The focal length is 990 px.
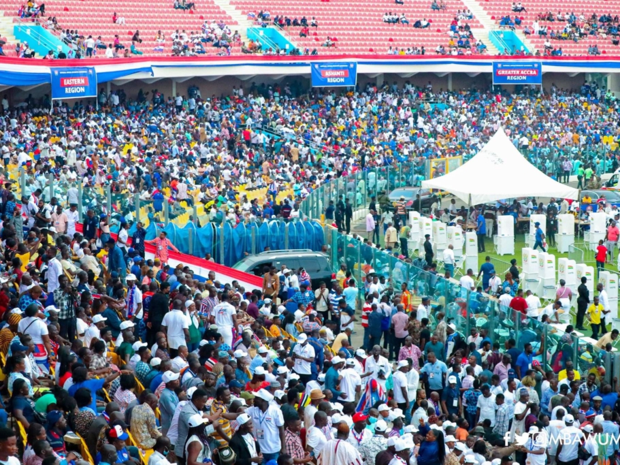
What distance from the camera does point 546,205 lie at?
30.9 m

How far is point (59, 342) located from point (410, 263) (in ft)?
30.5

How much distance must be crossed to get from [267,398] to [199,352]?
92.9 inches

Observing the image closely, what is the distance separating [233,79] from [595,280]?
21488 millimetres

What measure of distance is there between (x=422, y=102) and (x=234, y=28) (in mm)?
8887

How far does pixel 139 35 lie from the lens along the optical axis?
1554 inches

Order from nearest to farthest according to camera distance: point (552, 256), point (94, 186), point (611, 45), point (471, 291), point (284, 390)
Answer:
point (284, 390)
point (471, 291)
point (552, 256)
point (94, 186)
point (611, 45)

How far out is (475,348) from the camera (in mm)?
16499

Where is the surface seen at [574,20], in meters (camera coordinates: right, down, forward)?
(13.21, -10.59, 49.85)

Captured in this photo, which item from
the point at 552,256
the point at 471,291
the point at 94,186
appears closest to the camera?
the point at 471,291

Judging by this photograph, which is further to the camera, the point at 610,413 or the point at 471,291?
the point at 471,291

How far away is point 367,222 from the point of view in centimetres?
2666

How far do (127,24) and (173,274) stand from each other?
2380 cm

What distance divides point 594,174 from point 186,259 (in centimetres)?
2013

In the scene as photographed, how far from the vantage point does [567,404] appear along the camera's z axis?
1315 cm

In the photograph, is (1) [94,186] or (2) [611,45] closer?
(1) [94,186]

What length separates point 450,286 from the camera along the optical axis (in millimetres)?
18232

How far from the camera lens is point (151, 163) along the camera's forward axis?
101ft

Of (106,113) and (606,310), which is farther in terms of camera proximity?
(106,113)

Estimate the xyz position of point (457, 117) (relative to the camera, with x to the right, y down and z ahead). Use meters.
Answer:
(6.42, -5.00, 43.28)

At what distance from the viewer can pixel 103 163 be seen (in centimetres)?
2948

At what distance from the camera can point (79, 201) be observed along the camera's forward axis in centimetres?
2207

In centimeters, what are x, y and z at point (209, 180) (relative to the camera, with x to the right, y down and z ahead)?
(-307, -161, 3050)
